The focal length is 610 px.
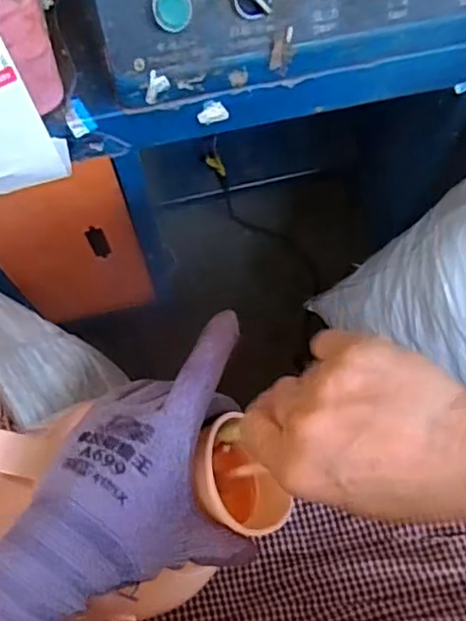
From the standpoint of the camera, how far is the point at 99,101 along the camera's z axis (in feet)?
1.657

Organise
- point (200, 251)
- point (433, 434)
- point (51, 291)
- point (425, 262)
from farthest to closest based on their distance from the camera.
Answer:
point (200, 251)
point (51, 291)
point (425, 262)
point (433, 434)

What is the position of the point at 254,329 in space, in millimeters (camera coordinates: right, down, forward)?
(40, 41, 1106)

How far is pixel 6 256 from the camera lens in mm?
690

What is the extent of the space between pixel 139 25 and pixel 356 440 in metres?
0.345

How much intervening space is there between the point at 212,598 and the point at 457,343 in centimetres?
37.4

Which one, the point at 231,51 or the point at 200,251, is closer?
the point at 231,51

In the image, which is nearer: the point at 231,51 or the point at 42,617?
the point at 42,617

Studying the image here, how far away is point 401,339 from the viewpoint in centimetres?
72.4

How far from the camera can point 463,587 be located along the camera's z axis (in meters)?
0.440

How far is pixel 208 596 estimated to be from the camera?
0.466 metres

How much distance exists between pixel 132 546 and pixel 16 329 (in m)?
0.449

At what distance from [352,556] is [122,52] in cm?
42.5

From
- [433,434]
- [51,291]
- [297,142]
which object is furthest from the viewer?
[297,142]

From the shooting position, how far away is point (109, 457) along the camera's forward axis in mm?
286

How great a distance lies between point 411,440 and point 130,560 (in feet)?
0.456

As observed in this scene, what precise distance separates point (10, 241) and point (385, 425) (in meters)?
0.527

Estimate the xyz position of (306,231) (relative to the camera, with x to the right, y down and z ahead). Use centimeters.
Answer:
(11.9, -12.0, 100.7)

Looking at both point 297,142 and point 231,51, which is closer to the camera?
point 231,51

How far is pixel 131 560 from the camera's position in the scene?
269mm

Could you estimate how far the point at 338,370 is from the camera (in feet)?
0.852

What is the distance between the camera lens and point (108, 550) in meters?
0.265

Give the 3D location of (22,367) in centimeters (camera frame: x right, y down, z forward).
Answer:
(-21.9, 6.3, 63.7)
